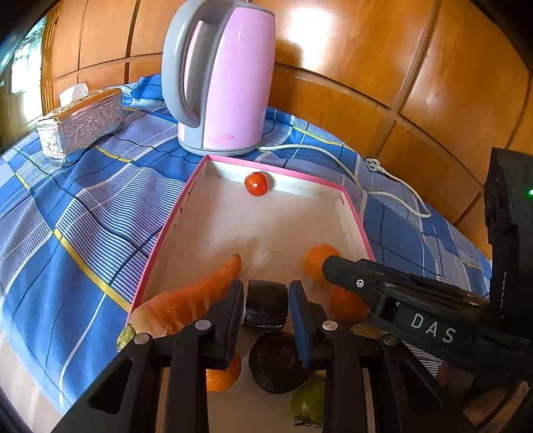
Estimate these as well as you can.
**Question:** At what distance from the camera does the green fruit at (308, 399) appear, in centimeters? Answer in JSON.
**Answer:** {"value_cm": 8.9}

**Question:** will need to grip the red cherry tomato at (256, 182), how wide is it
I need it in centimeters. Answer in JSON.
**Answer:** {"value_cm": 2.6}

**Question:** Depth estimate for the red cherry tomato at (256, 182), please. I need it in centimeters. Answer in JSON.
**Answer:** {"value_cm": 22.7}

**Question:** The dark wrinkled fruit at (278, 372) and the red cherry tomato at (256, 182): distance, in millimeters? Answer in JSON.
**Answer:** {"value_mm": 189}

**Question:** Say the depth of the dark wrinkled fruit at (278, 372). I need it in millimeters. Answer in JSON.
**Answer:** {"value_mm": 102}

